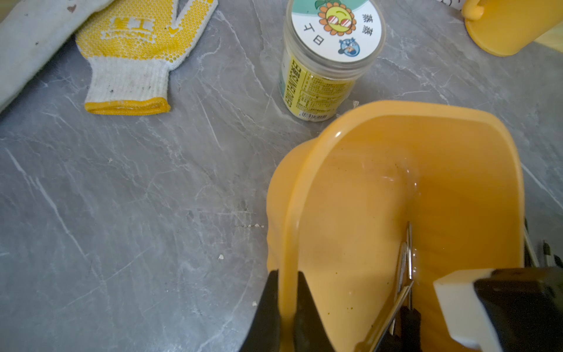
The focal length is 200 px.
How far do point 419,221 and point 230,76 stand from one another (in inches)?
9.39

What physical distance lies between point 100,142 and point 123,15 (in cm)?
13.4

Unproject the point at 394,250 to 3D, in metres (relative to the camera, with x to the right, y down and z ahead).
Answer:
(0.102, 0.068, 0.181)

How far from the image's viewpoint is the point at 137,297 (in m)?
0.16

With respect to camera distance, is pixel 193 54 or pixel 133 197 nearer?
pixel 133 197

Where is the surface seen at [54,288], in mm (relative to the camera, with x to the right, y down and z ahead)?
(-183, 88, 157)

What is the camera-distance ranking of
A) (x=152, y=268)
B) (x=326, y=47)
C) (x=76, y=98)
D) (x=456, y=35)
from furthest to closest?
(x=456, y=35) > (x=76, y=98) > (x=152, y=268) > (x=326, y=47)

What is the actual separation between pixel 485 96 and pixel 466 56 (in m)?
0.06

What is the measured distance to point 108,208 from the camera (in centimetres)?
17.5

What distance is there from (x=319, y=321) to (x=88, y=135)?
24.3 centimetres

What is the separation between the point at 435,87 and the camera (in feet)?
0.85

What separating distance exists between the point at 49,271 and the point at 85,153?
9.5cm

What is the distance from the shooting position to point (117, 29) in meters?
0.21

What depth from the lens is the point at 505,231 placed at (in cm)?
13.6

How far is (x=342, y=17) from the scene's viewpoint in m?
0.15

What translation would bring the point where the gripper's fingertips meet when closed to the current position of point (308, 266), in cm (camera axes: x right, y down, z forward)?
(2.0, 1.9, 5.8)

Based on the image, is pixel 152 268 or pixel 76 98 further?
pixel 76 98

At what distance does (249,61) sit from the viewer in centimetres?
22.9

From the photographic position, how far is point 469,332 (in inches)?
4.13

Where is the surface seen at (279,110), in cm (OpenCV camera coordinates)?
(-0.3, -6.4, 22.0)

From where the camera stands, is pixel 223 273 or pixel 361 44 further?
pixel 223 273

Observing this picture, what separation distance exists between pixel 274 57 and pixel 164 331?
0.901ft

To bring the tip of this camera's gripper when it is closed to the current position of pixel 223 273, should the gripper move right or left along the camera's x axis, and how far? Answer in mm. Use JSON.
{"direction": "left", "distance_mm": 54}

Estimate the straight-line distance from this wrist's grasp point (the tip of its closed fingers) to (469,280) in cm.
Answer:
9.9

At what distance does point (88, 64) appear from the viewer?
200mm

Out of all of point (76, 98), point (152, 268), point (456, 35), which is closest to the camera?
point (152, 268)

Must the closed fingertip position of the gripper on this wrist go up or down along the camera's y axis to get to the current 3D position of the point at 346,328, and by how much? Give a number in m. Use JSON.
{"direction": "down", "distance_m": 0.071}
